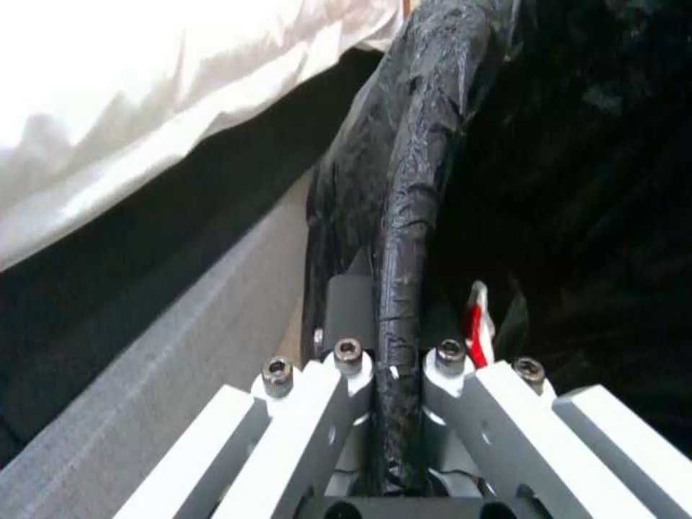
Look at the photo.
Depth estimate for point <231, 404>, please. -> 8.2 cm.
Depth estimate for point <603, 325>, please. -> 20.7 cm.
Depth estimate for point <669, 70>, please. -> 15.2 cm.
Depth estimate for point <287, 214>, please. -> 57.9 cm.
